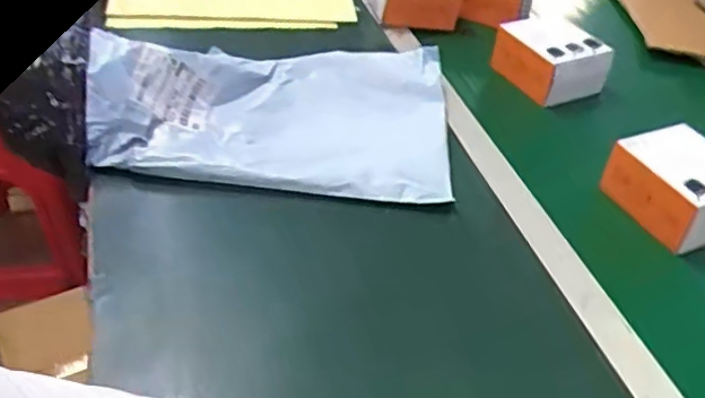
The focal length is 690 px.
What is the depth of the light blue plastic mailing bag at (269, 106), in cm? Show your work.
Endpoints: (86, 108), (446, 127)
Actual span ≈ 39.8 cm
Span in the image = √((446 - 86)² + (127 - 108)²) = 361 px
Depth = focal length · actual span / span in the image = 690 · 39.8 / 361 = 76.1 cm
